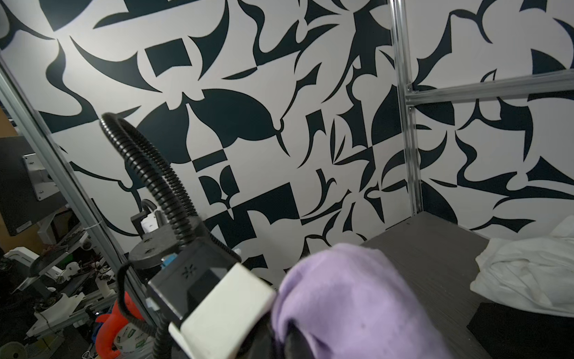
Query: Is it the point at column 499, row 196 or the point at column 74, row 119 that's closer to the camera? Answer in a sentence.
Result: Between the point at column 499, row 196 and the point at column 74, row 119, the one closer to the camera is the point at column 74, row 119.
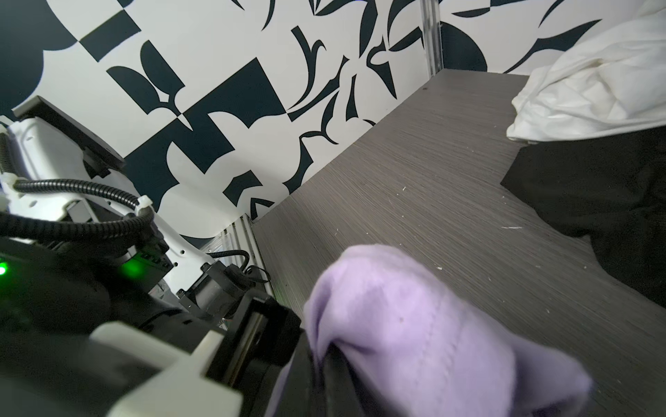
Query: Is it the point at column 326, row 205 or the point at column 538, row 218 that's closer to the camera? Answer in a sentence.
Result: Between the point at column 326, row 205 and the point at column 538, row 218, the one closer to the camera is the point at column 538, row 218.
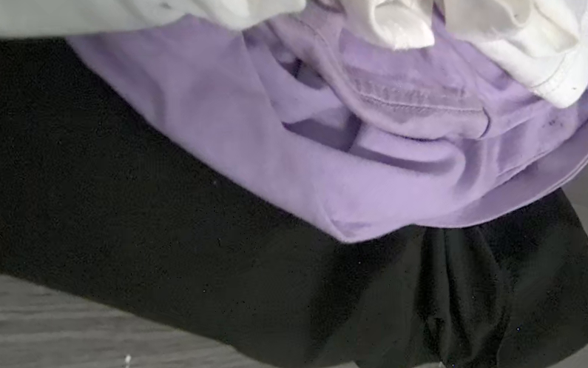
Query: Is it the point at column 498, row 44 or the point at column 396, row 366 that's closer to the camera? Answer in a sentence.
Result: Between the point at column 498, row 44 and the point at column 396, row 366, the one closer to the camera is the point at column 498, row 44.
